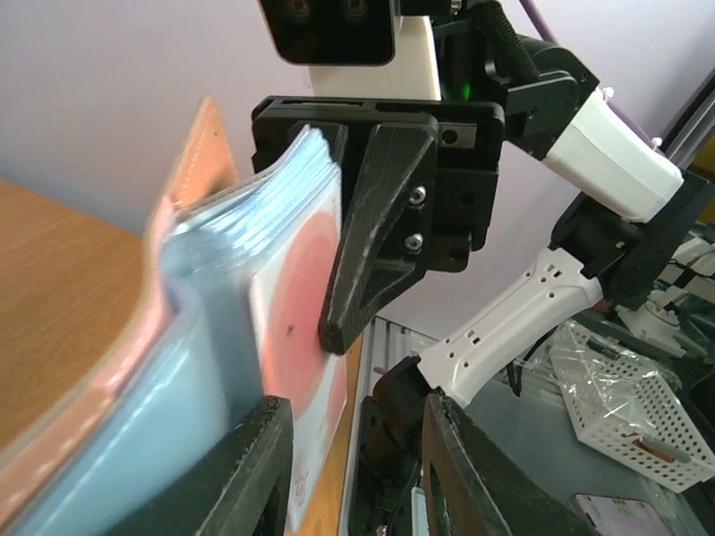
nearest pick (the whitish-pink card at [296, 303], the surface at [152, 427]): The surface at [152, 427]
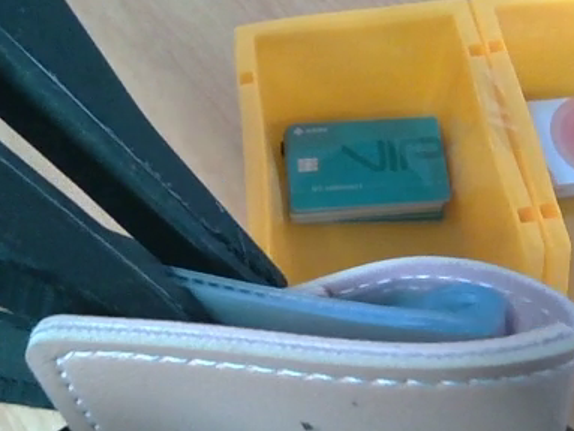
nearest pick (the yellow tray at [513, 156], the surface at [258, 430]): The surface at [258, 430]
